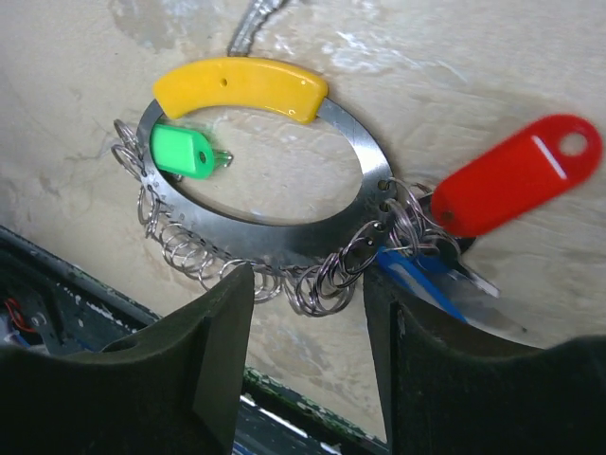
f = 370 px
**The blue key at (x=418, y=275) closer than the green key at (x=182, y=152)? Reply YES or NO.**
YES

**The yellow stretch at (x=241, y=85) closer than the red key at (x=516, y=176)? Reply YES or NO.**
NO

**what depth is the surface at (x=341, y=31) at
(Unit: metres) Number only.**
0.117

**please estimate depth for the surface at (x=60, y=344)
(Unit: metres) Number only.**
0.368

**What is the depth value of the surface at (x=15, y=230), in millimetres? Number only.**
325

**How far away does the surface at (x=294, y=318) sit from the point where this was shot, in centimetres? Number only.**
19.0

